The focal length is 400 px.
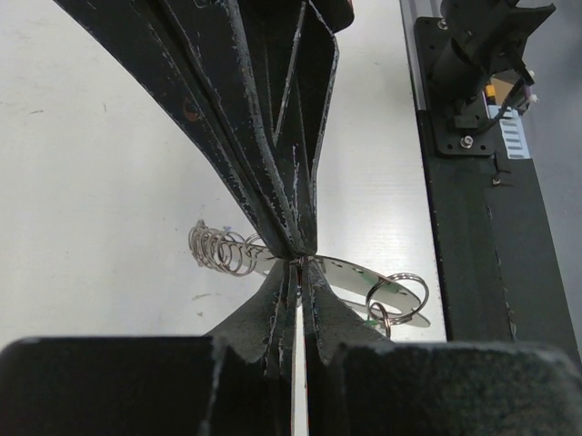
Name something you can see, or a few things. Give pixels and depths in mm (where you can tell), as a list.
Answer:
- keyring [359, 277]
- white table [50, 136]: 415 mm

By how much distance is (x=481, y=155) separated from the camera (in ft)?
1.434

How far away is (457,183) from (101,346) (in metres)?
0.444

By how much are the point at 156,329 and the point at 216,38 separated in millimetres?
313

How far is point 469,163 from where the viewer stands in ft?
1.434

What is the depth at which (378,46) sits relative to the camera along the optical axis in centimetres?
48.3

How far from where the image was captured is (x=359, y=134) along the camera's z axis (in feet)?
1.442

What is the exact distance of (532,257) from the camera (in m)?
0.405

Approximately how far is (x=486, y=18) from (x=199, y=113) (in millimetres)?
348

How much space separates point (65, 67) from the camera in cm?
44.4

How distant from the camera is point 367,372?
32 mm

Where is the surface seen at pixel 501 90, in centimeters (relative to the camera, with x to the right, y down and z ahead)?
(26.4, -16.0, 48.3)

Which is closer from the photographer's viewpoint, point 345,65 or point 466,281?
point 466,281

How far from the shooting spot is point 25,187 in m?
0.395

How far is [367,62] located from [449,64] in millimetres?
97

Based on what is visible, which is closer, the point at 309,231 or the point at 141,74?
the point at 141,74

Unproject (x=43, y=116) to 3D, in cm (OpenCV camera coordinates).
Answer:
(-26.1, -10.7, 42.2)

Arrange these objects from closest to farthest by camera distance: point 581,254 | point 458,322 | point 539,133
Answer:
point 458,322, point 581,254, point 539,133
